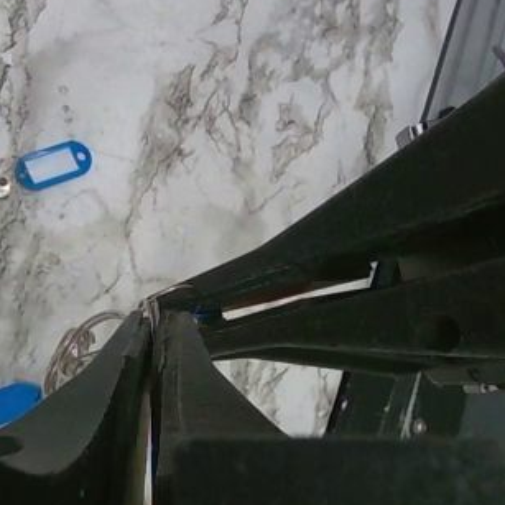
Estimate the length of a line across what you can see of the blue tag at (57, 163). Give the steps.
Actual span ≈ 4.8 cm
Edges: (16, 177), (89, 153)
Apparent span = sqrt((89 - 16)^2 + (177 - 153)^2) = 77 px
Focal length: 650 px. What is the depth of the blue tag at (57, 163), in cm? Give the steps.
Depth = focal length * actual span / apparent span = 650 * 4.8 / 77 = 40.5 cm
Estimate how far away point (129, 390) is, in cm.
9.6
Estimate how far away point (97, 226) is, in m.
0.394
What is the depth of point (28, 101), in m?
0.385
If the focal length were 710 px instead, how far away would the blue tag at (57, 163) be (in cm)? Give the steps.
Depth = focal length * actual span / apparent span = 710 * 4.8 / 77 = 44.3 cm
